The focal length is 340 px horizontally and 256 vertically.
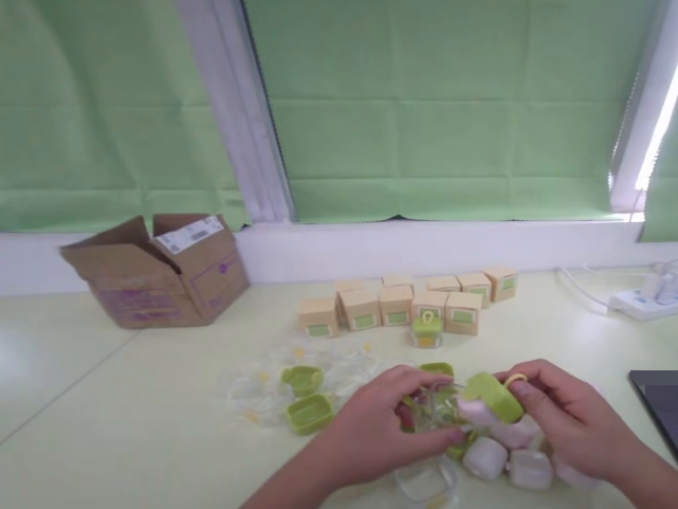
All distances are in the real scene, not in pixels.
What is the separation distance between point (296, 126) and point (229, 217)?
0.303 meters

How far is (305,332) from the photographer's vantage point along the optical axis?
1.793 feet

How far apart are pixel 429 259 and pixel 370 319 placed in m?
0.253

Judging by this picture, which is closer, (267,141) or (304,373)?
(304,373)

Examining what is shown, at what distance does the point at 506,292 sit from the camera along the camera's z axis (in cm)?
55.7

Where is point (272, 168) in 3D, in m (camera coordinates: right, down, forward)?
(-0.119, -0.220, 0.730)

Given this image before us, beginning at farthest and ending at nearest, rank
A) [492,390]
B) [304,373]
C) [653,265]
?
1. [653,265]
2. [304,373]
3. [492,390]

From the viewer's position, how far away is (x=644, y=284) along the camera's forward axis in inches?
19.09

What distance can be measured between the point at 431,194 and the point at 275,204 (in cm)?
33.2

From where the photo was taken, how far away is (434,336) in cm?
47.4

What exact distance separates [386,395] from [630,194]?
0.757 meters

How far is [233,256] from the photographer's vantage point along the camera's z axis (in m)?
0.724

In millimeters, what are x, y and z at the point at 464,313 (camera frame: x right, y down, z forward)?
(187, 118, 488)

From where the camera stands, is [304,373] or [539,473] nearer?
[539,473]

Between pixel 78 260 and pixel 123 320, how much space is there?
6.12 inches

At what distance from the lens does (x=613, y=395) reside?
454mm

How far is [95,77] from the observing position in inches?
30.43

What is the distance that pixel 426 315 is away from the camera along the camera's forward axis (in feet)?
1.579

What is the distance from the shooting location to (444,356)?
474mm

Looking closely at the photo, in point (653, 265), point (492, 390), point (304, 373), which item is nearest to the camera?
point (492, 390)

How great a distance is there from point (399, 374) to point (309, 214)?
583 millimetres

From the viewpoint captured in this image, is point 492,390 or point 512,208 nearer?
point 492,390

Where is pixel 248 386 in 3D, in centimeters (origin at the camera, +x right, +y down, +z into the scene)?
(-10.5, 21.4, 45.8)
